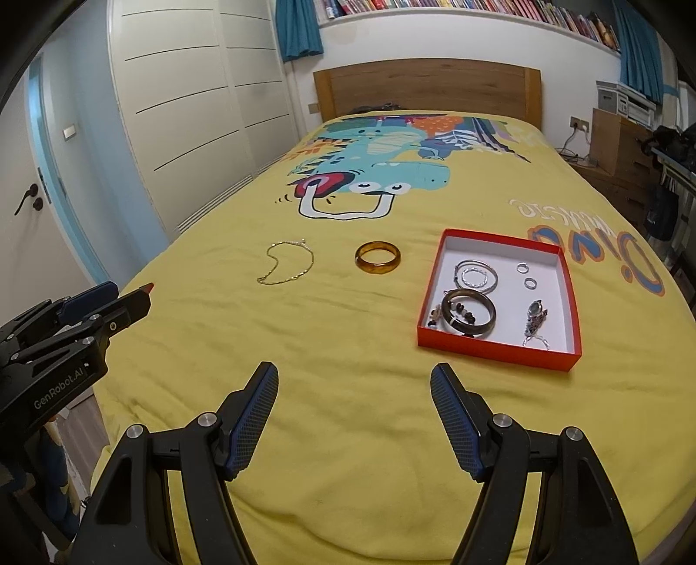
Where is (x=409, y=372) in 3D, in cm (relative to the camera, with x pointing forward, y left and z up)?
(28.6, -6.2, -8.4)

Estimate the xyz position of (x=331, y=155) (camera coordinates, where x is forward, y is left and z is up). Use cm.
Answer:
(99.1, 9.3, 58.0)

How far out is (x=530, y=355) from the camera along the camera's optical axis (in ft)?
0.800

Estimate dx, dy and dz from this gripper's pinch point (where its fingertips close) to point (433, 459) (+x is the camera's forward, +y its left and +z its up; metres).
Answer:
(0.082, -0.073, -0.116)

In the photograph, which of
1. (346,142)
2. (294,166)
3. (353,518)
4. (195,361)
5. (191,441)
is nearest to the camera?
(191,441)

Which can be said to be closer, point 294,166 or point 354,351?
point 354,351

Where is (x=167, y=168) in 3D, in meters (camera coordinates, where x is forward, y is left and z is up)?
(0.875, 0.828, 0.571)

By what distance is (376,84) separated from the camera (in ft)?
4.566

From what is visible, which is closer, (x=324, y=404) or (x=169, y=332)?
(x=324, y=404)

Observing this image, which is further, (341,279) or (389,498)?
(341,279)

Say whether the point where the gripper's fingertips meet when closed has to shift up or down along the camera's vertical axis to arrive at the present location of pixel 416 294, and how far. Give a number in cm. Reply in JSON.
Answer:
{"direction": "up", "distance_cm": 3.9}

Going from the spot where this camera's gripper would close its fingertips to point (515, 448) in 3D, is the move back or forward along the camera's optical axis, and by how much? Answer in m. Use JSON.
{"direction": "back", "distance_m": 0.070}

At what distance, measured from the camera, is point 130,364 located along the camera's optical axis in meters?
0.362

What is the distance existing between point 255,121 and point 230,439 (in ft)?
5.985

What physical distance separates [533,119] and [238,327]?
1.978m

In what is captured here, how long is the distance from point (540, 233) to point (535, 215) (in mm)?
77

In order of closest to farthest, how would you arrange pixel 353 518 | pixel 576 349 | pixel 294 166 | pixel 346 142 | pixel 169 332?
pixel 353 518 < pixel 576 349 < pixel 169 332 < pixel 294 166 < pixel 346 142

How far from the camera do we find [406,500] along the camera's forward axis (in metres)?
0.186

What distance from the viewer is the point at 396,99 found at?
1432 mm

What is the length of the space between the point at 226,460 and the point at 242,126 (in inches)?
67.57

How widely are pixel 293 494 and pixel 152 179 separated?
121.5cm

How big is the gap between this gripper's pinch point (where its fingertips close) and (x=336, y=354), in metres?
0.201

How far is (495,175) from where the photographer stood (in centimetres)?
67.0

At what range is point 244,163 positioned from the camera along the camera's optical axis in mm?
1356

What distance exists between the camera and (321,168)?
863 millimetres

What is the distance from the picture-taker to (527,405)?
22.2 centimetres

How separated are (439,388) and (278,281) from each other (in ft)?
1.251
